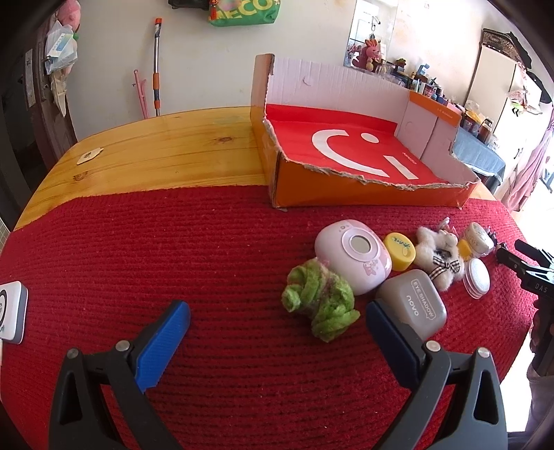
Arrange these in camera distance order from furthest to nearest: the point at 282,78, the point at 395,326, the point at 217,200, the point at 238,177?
the point at 282,78 > the point at 238,177 > the point at 217,200 > the point at 395,326

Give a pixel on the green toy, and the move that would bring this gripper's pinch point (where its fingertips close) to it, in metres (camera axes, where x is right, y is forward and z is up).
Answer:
[320, 304], offset (0.022, -0.028, 0.002)

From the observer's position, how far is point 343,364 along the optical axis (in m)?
0.10

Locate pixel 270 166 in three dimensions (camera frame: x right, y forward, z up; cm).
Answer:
(-0.5, 16.3, 5.9)

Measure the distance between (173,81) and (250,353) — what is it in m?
1.32

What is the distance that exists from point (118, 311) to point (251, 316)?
89 mm

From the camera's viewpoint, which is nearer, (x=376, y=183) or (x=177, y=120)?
(x=376, y=183)

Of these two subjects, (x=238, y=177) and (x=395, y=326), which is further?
(x=238, y=177)

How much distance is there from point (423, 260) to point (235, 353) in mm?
153

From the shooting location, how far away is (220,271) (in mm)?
131

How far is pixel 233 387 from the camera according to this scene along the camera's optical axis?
9.0cm

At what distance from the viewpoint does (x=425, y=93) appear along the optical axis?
0.86 m

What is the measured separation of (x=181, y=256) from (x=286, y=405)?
0.373 feet

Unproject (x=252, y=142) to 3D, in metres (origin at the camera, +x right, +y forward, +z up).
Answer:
(-0.033, 0.256, 0.128)

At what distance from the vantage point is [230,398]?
3.35 inches

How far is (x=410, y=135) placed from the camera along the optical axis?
11.81 inches

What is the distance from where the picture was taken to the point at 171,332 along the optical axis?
0.08 metres

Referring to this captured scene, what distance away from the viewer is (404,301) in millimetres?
109
